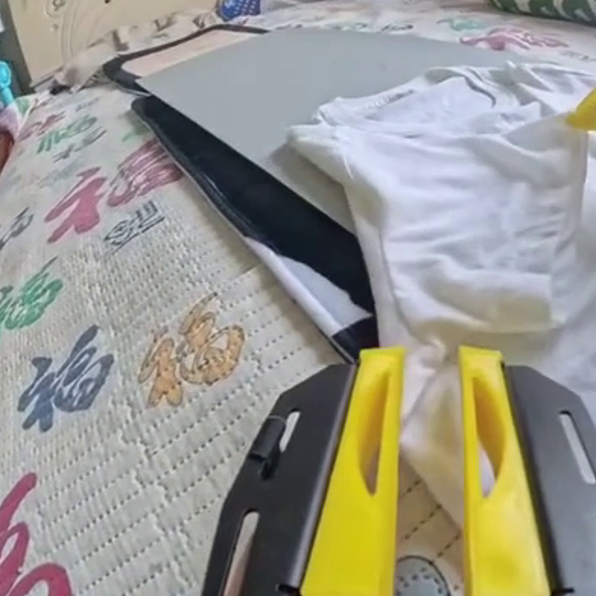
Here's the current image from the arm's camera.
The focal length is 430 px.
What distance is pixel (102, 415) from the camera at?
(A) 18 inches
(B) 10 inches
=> (B)
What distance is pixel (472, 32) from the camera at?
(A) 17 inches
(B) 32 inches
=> (B)
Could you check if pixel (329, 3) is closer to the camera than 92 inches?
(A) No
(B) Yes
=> (B)
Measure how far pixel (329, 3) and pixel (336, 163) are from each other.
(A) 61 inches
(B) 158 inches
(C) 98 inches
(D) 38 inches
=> (A)
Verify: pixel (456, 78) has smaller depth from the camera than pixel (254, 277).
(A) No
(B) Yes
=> (A)
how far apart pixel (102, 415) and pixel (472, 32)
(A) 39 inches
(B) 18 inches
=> (A)
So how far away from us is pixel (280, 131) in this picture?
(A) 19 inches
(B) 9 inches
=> (A)
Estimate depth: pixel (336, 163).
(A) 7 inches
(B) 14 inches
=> (B)
